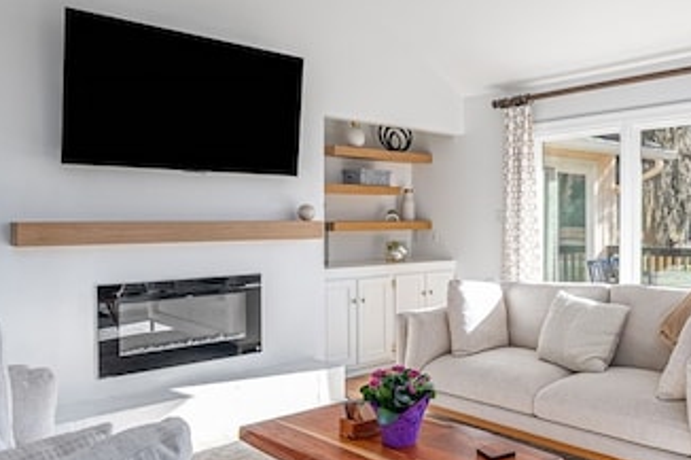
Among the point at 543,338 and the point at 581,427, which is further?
the point at 543,338

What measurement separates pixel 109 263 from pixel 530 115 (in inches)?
128

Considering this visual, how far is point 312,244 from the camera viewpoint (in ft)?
16.3

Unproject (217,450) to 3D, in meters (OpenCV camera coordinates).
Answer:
(-0.68, 1.22, 3.87)

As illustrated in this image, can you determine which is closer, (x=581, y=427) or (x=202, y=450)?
(x=581, y=427)

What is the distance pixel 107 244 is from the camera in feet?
13.5

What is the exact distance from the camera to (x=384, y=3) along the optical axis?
5.21 meters

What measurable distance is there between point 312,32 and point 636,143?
2517 millimetres

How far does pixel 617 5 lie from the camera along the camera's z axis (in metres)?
4.06

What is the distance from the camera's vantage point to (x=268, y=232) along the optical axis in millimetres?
4656

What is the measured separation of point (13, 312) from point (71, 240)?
0.46 meters

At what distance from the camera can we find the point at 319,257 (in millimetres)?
4970

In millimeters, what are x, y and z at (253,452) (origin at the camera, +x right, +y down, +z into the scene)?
(-474, 1213, 3782)

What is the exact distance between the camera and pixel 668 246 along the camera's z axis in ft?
14.9

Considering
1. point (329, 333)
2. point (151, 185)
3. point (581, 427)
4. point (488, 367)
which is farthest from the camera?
point (329, 333)

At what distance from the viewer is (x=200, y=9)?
453 centimetres

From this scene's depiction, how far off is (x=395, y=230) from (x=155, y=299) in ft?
7.82

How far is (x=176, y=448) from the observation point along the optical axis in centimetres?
119

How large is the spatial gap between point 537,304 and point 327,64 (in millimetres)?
2377

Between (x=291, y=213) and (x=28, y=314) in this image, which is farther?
(x=291, y=213)

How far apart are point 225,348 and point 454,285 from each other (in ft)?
5.25

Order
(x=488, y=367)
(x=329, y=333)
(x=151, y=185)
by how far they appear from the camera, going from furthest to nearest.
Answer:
1. (x=329, y=333)
2. (x=151, y=185)
3. (x=488, y=367)

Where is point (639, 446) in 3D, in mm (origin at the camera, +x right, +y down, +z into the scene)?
(1302, 963, 2781)
